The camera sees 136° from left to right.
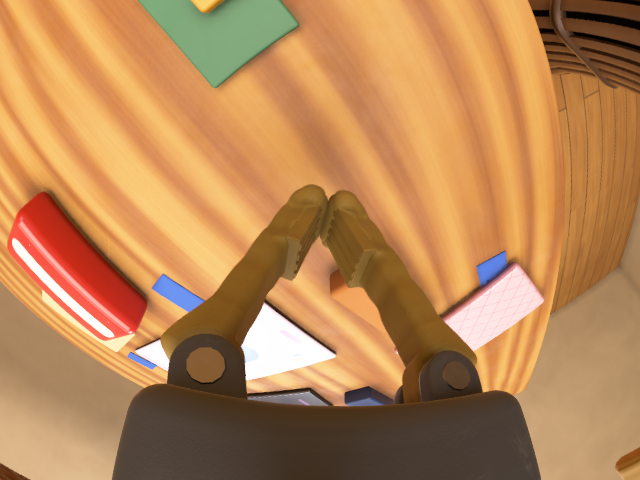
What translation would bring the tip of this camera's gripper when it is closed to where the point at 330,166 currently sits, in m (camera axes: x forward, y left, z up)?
(0.032, -0.005, 0.032)

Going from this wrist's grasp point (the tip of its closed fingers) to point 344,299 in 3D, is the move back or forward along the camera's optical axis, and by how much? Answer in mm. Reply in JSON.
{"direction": "forward", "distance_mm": 74}

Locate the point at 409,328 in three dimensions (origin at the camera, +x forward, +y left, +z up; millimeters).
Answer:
(81, -29, -29)

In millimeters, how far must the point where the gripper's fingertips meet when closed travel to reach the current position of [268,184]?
57

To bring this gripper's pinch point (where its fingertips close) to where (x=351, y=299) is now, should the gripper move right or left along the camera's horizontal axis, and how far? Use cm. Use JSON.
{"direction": "right", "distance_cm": 2.3}

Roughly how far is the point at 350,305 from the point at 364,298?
1.4 centimetres

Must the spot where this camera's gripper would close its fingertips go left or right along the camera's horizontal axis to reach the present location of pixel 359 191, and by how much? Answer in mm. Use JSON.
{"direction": "right", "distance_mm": 25}

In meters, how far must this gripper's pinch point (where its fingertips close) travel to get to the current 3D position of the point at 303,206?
0.024

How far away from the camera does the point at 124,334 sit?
0.696 ft

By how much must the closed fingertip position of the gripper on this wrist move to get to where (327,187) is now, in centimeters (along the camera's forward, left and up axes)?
(4.2, -0.3, 2.0)

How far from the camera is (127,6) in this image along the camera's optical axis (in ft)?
0.290

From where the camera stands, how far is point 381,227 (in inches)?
7.80

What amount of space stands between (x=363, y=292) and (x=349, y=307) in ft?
0.070

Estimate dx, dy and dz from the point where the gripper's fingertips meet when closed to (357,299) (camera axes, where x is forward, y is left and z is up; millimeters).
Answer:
(75, -28, -62)

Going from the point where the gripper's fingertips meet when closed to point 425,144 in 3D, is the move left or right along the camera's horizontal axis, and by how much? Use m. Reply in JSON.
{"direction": "right", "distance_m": 0.066}

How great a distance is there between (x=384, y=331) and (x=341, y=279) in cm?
7.9

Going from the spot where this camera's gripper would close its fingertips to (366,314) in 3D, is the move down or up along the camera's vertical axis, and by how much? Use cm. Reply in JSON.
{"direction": "down", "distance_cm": 7.8}

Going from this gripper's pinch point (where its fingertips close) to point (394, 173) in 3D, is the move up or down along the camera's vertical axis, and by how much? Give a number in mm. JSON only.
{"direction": "up", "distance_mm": 30}

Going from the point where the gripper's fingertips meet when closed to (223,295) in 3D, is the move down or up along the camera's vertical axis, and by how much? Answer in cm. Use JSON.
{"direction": "down", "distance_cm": 3.0}

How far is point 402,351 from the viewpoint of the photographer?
83 millimetres
